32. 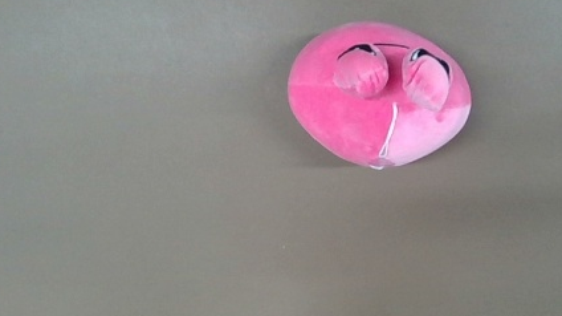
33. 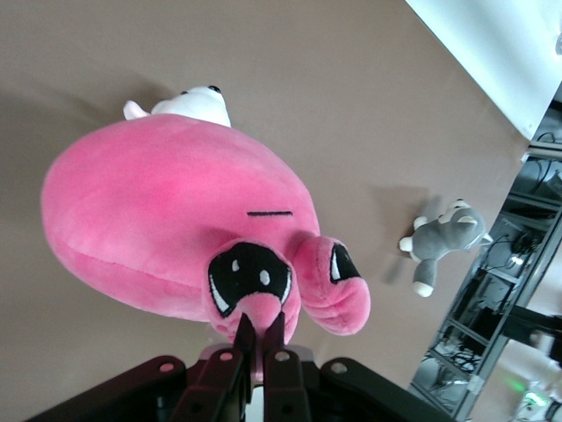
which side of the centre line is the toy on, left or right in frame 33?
left
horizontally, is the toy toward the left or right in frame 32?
right
